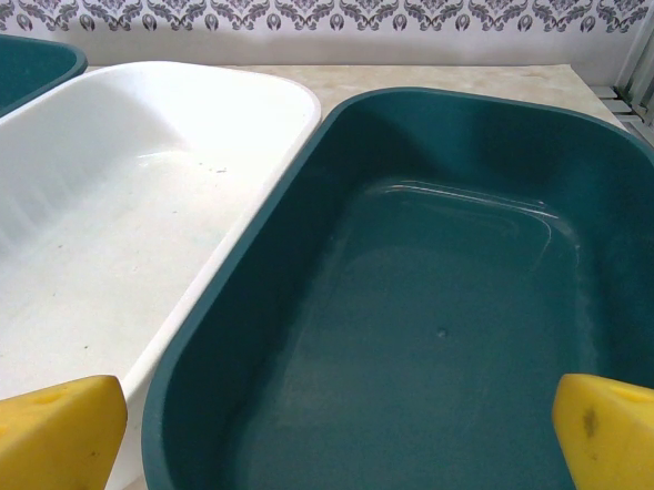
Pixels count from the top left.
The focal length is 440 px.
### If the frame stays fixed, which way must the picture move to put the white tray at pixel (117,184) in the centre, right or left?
right

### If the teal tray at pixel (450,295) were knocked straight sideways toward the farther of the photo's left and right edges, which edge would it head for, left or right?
left

